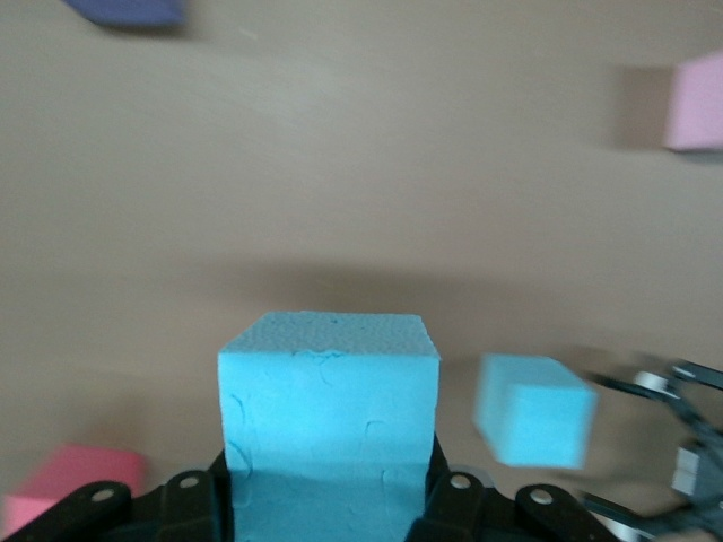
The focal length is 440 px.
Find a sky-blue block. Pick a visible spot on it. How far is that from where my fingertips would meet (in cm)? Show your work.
Where the fingertips would meet: pixel (337, 441), depth ≈ 16.4 cm
Sky-blue block: pixel (533, 407), depth ≈ 30.2 cm
Ahead = object depth − fingertip depth = 30.2 − 16.4 = 13.8 cm
Right of the fingertips ≈ 12.7 cm
Down from the fingertips ≈ 2.9 cm
Total distance = √(ahead² + right² + down²) = √(13.8² + 12.7² + 2.9²) = 19.0 cm
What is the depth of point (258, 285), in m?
0.331
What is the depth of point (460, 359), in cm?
35.8
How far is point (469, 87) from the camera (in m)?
0.313
